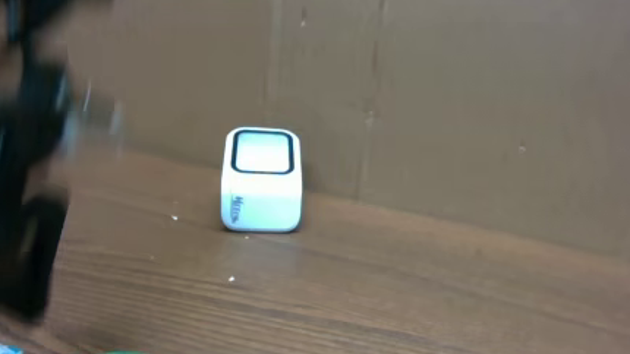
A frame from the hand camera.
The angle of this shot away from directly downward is 69°.
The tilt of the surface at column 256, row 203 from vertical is 5°.
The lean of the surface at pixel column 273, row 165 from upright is 70°.
